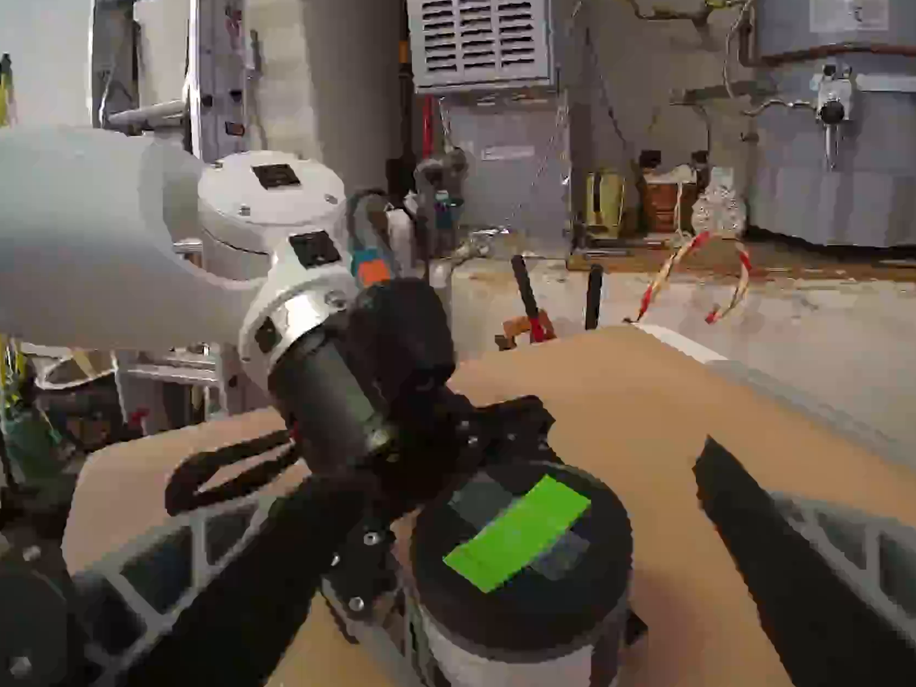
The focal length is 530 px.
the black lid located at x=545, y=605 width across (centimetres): 6.9
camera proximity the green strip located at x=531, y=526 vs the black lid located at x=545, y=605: black lid
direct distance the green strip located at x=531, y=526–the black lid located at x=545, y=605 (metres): 0.028
